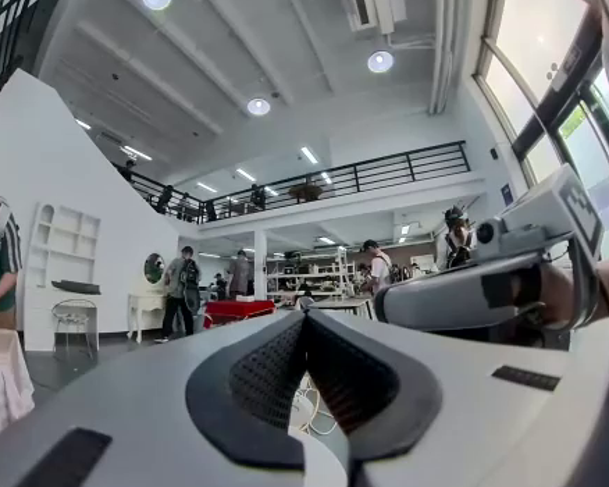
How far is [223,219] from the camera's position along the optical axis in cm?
549.5

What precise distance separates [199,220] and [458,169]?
6.852 meters

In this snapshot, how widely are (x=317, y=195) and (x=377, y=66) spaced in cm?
310.2

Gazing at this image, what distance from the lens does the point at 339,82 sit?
12.507ft

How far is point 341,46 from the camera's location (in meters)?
2.908

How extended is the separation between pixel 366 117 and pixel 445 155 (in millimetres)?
1981

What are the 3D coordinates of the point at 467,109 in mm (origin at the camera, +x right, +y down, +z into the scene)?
(3236, -2506, 2941)

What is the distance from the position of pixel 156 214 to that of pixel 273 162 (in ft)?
10.631

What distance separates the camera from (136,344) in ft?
8.134

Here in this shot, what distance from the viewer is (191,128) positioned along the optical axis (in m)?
4.825

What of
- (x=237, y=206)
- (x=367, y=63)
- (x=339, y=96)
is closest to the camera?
(x=367, y=63)

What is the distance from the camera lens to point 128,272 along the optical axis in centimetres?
281.4

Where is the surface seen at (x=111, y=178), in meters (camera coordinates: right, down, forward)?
(-3.081, -0.918, 2.525)

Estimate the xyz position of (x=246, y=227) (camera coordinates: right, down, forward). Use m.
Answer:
(-1.469, -0.390, 5.211)

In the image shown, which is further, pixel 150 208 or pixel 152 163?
pixel 152 163

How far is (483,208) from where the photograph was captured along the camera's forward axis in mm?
3458

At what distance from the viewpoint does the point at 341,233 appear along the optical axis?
590.1 centimetres

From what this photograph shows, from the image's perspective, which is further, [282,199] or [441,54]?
[282,199]

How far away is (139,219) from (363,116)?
505.9 centimetres

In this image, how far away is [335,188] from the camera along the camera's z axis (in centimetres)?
463.3

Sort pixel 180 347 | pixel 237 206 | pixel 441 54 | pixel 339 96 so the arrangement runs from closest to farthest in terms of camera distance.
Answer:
pixel 180 347 → pixel 441 54 → pixel 339 96 → pixel 237 206

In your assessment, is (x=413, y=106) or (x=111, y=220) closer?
(x=111, y=220)

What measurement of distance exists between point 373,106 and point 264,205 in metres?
3.759
